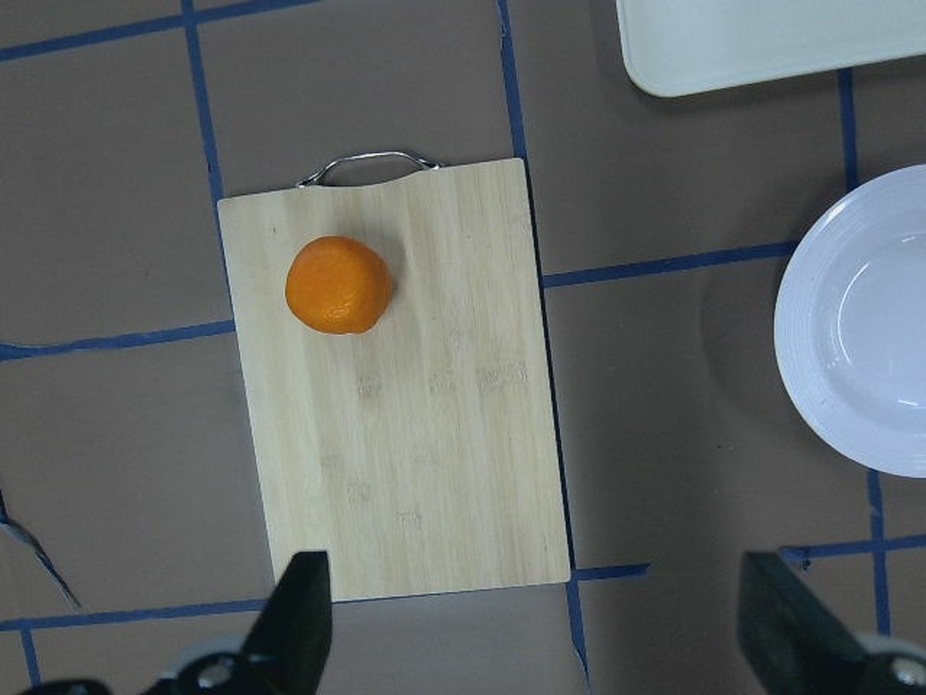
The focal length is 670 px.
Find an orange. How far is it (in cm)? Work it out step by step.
Location: (339, 285)
Opposite edges: (293, 263), (385, 309)
Span in pixels = √((385 − 293)² + (309 − 263)²) = 103 px
Real span ≈ 7.1 cm
Depth = focal length × real span / span in pixels = 670 × 7.1 / 103 = 46.2 cm
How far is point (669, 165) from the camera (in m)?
0.507
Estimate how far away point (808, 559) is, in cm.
53.1
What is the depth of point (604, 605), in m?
0.548
